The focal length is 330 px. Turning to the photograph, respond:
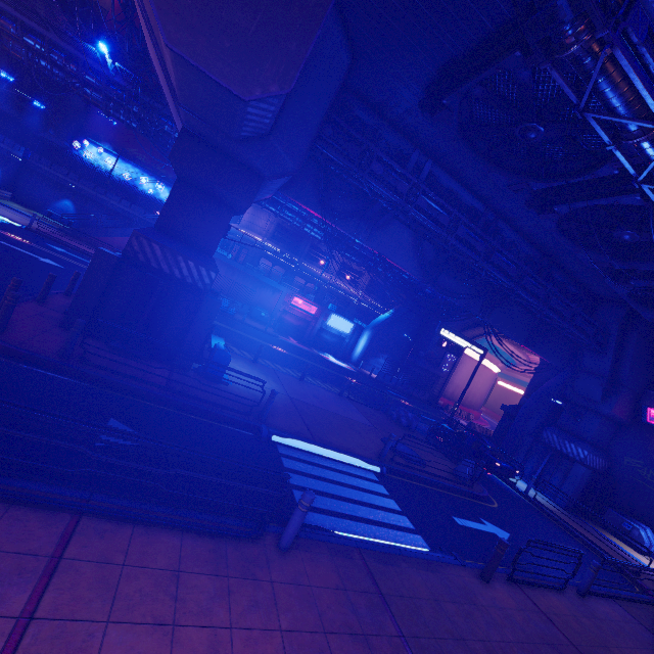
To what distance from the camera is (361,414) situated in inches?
699

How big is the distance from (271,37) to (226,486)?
31.7ft

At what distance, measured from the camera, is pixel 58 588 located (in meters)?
3.60

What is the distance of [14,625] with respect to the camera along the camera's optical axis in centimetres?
314

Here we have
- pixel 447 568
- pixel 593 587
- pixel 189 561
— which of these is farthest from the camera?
pixel 593 587

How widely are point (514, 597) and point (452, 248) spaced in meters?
13.3

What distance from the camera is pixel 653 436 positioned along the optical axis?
2028 cm

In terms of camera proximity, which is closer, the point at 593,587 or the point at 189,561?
the point at 189,561

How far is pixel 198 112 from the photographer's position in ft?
29.7

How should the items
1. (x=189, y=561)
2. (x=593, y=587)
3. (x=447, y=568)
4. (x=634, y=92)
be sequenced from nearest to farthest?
1. (x=189, y=561)
2. (x=634, y=92)
3. (x=447, y=568)
4. (x=593, y=587)

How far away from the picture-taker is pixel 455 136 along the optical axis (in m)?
11.3

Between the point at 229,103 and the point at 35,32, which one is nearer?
the point at 229,103

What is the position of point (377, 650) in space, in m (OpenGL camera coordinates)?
(0.73, -4.68, -4.73)

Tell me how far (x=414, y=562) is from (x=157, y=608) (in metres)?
5.46

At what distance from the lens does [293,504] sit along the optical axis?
294 inches

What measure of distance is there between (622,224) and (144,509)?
16.6m

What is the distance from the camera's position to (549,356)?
24203 millimetres

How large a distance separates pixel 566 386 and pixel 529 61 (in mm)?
21693

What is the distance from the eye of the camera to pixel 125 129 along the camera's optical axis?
131 feet

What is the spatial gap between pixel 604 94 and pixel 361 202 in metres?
11.6

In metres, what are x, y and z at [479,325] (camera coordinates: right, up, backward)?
(17.49, 0.18, -37.44)

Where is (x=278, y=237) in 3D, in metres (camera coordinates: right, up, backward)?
(-6.19, 11.41, -41.72)

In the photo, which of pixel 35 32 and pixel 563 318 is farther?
pixel 35 32
